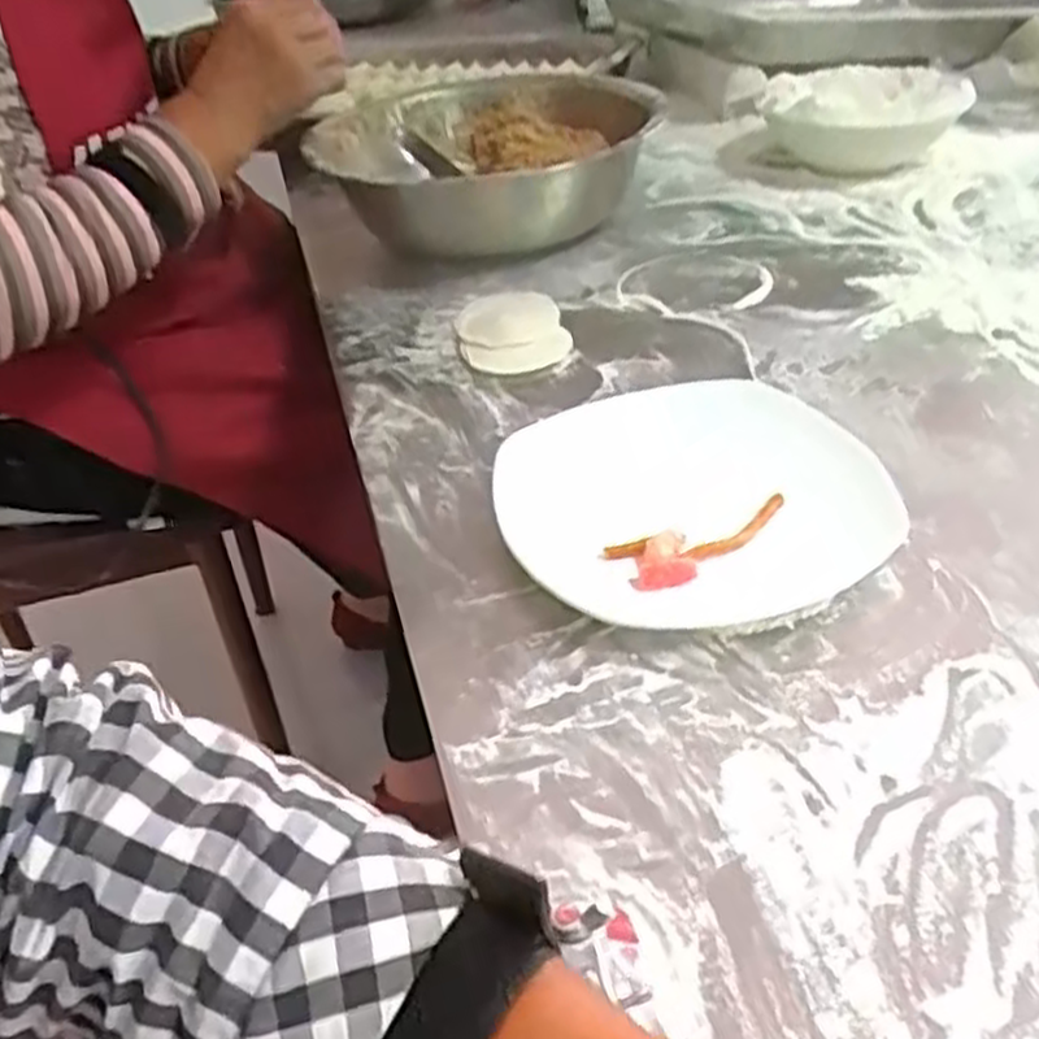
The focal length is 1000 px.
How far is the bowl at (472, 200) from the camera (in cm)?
86.6
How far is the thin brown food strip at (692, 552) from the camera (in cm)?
46.0
